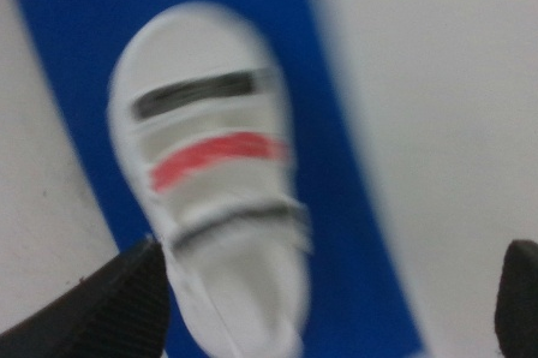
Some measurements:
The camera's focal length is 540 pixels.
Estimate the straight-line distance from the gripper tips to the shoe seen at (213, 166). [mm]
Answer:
53
